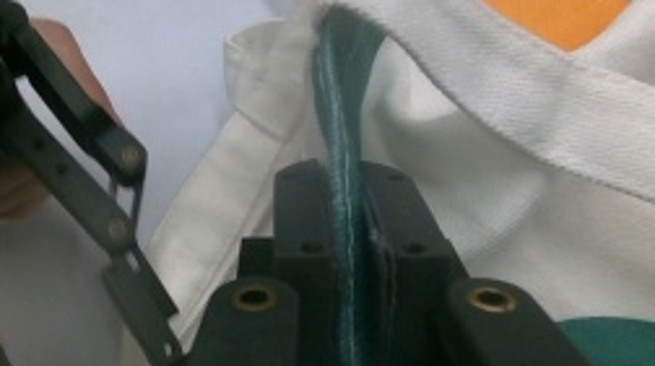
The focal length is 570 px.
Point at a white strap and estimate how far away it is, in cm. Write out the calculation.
Pixel: (627, 136)
Opposite edges: (548, 162), (595, 67)
Apparent size = √((595 - 548)² + (162 - 67)²) = 106 px
Actual size ≈ 1.8 cm
Distance from the camera = focal length · actual size / apparent size = 570 · 1.8 / 106 = 9.7 cm
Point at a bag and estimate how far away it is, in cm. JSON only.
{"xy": [599, 115], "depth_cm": 9.5}
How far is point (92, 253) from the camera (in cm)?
25.2
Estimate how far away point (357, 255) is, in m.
0.084
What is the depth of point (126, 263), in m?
0.162
